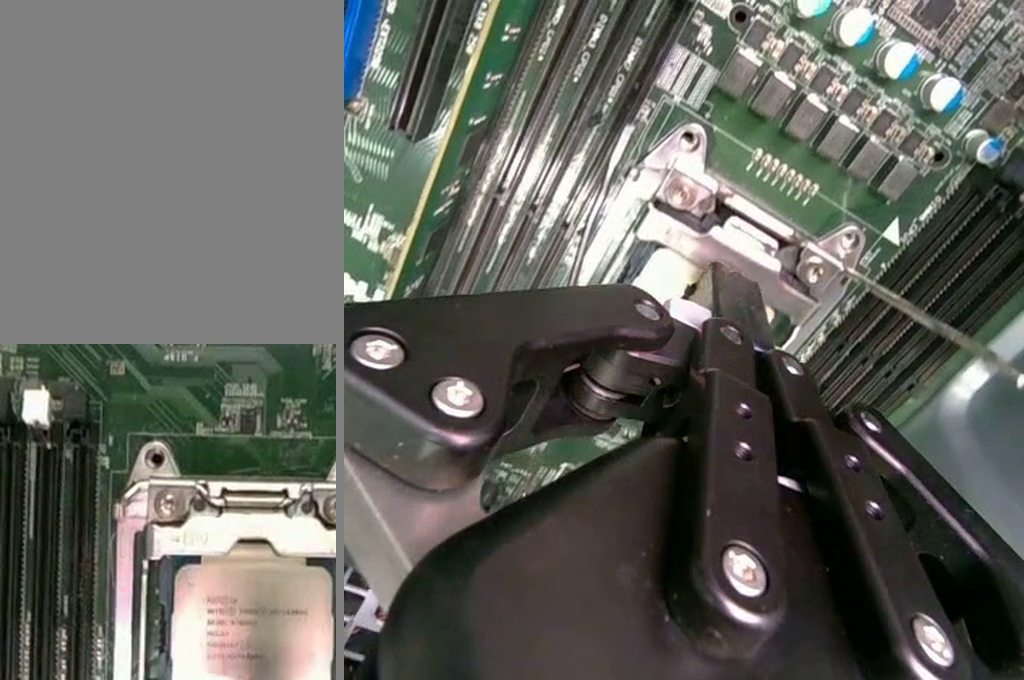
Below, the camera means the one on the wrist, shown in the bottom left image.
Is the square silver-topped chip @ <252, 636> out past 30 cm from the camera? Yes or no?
No.
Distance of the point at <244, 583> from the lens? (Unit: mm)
Approximately 175 mm.
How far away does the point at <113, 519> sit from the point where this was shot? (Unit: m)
Approximately 0.182 m.
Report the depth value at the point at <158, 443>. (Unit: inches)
Approximately 7.1 in.
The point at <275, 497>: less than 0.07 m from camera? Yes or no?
No.
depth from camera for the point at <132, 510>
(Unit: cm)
Approximately 18.1 cm.
